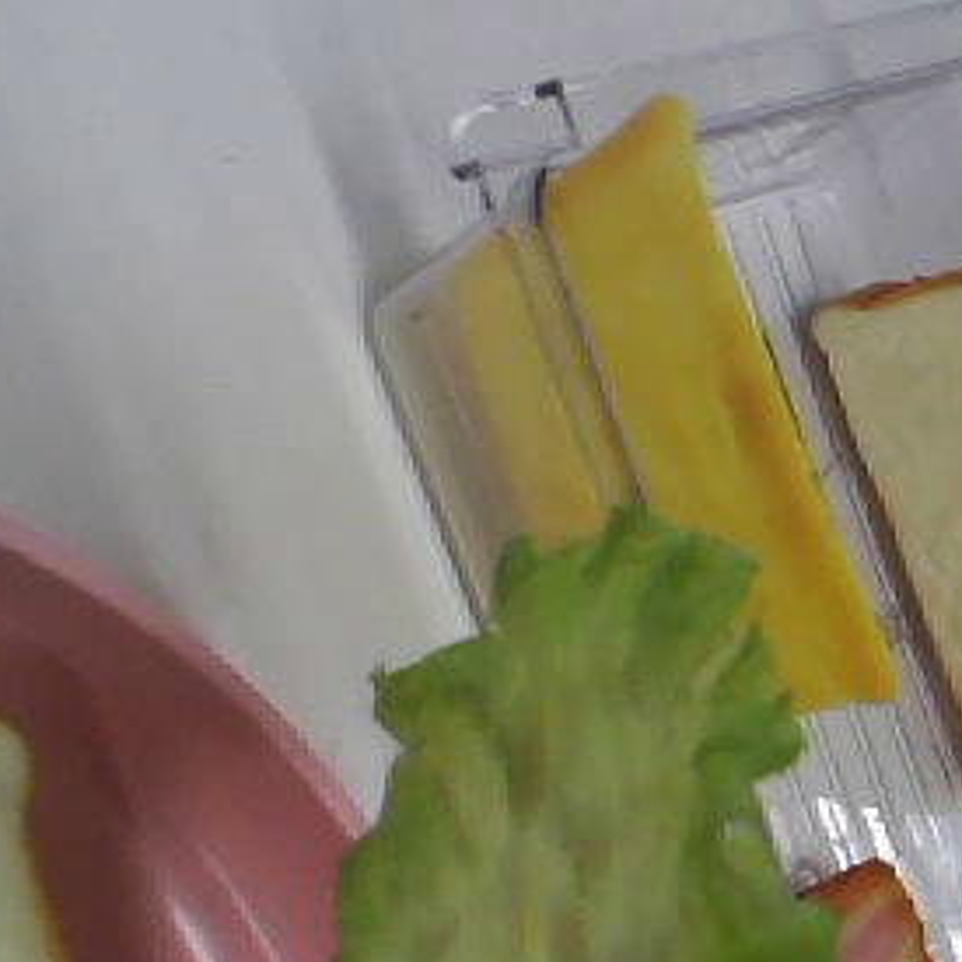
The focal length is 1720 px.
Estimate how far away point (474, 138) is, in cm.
23.8
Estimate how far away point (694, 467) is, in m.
0.23
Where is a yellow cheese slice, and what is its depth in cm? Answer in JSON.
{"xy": [704, 418], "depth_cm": 22.2}
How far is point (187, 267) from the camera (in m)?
0.26
